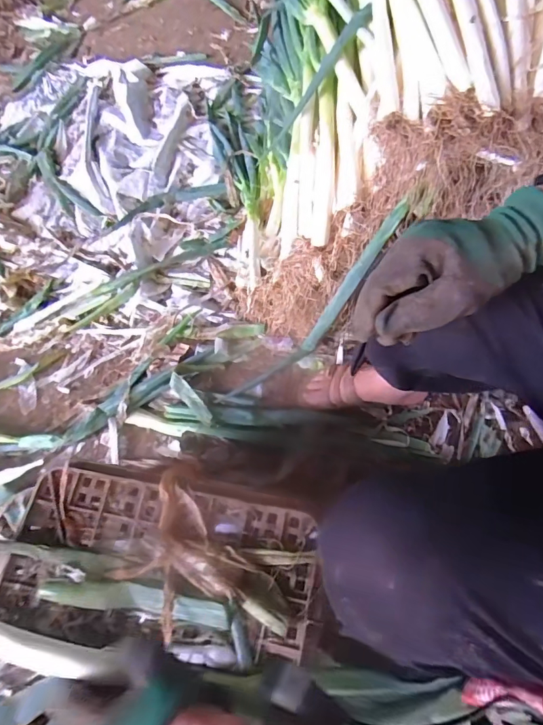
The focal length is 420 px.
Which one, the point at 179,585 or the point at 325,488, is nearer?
the point at 179,585

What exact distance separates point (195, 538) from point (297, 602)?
0.141m

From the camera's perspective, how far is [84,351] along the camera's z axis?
994 mm

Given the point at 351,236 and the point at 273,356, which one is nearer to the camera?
the point at 351,236

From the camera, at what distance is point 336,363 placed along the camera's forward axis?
0.851 meters

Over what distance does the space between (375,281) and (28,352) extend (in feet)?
3.014

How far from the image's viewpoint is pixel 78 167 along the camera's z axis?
4.034 ft

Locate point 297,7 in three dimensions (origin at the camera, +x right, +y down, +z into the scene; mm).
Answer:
(55, -698, 784)

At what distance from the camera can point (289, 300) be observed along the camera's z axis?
789 millimetres

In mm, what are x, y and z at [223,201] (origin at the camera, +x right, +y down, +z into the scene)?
(-116, -422, 1097)

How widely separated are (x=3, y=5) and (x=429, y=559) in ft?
7.545

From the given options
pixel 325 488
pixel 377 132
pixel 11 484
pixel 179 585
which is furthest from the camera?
pixel 11 484

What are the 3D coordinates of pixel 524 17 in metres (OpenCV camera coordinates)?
(0.336, -0.460, 0.489)

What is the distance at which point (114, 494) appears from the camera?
588 millimetres

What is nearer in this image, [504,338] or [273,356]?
[504,338]

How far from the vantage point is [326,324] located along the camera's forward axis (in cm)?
81.5

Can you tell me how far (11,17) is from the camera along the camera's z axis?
162.8cm

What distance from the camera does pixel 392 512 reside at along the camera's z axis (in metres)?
0.313

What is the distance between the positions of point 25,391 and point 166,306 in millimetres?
332

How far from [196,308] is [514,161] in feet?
2.210

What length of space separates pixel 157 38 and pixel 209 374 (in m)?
1.238

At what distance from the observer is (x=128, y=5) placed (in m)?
1.546

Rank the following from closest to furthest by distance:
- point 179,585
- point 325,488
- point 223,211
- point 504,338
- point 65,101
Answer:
point 504,338
point 179,585
point 325,488
point 223,211
point 65,101
